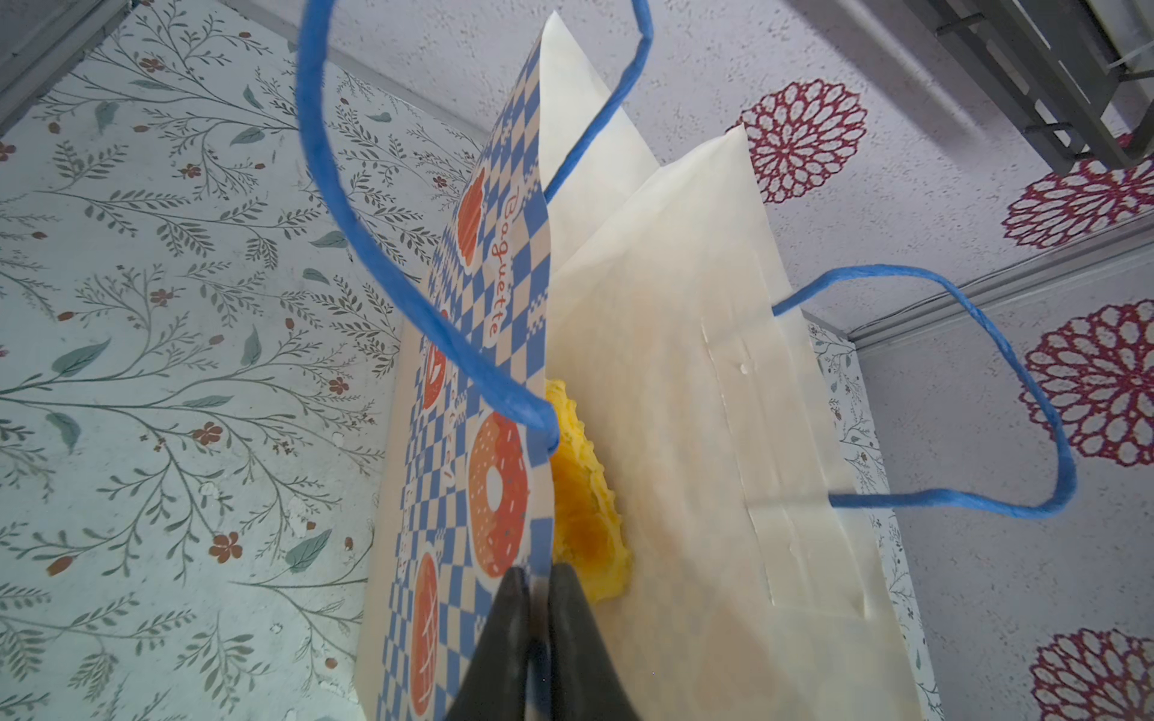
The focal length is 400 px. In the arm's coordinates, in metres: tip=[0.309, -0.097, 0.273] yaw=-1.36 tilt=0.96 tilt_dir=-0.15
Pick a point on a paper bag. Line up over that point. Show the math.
Paper bag: at (751, 626)
Going straight down, the gripper lands at: (474, 578)
Gap right in the picture ~ 0.117 m
Gap up in the picture ~ -0.021 m
Picture right, in the arm's axes = (cos(yaw), sin(yaw)) = (cos(-1.36), sin(-1.36)) = (0.209, -0.978)
Picture up, in the arm's axes = (-sin(yaw), cos(yaw)) = (0.978, 0.209)
Move = gap right * picture right + gap up * picture up = 0.117 * (0.209, -0.978) + (-0.021) * (0.978, 0.209) = (0.004, -0.119) m
Target = tip + move = (0.309, -0.097) + (0.004, -0.119) = (0.313, -0.216) m
Distance to move = sqrt(0.004**2 + (-0.119)**2) = 0.119 m
Already lined up (within 0.02 m)? 0.119 >= 0.02, so no
